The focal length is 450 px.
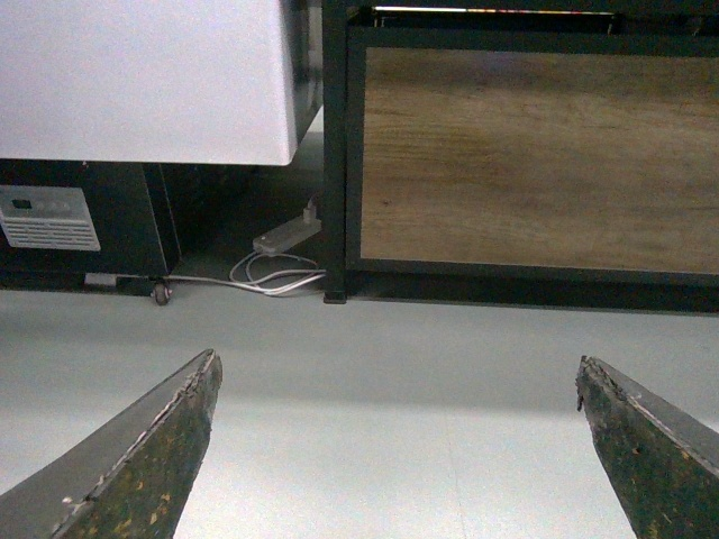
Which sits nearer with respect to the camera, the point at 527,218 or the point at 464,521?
the point at 464,521

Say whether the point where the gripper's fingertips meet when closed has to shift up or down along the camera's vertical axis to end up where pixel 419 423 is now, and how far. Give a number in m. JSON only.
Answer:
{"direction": "down", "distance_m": 0.229}

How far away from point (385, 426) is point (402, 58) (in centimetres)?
61.9

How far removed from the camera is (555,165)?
0.83 meters

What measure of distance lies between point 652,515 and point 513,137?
82.1cm

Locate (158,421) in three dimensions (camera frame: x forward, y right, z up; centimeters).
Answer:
(7.4, -3.3, -2.4)

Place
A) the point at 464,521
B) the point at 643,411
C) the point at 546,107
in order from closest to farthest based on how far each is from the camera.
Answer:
1. the point at 643,411
2. the point at 464,521
3. the point at 546,107

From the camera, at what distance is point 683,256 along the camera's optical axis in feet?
2.98

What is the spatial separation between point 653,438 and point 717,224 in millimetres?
1036

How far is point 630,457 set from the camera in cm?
8.3

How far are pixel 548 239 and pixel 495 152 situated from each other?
22.2 centimetres

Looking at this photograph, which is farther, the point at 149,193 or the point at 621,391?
the point at 149,193

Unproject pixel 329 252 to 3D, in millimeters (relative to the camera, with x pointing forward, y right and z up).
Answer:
(959, -63, 48)

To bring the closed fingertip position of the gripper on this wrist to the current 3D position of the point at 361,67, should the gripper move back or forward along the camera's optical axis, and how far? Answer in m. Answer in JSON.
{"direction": "forward", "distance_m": 0.663}

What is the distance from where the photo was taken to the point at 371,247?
3.121 feet

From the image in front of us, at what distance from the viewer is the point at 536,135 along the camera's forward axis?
0.81 meters

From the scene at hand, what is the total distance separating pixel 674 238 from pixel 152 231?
107.5 cm

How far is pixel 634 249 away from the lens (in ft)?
2.98

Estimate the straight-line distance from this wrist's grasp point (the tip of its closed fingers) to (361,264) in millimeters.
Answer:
868

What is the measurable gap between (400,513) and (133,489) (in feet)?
2.10

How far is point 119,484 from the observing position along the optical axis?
0.212 ft

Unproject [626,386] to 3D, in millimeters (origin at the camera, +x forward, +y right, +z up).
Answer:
(85, 51, -22)

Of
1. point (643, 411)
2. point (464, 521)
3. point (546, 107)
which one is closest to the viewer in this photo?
point (643, 411)

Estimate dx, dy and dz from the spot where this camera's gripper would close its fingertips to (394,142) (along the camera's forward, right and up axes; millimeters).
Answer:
(730, 57, 268)

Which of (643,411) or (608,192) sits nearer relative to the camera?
(643,411)

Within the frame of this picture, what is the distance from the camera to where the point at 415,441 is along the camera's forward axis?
72.4 centimetres

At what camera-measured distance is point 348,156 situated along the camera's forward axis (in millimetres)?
844
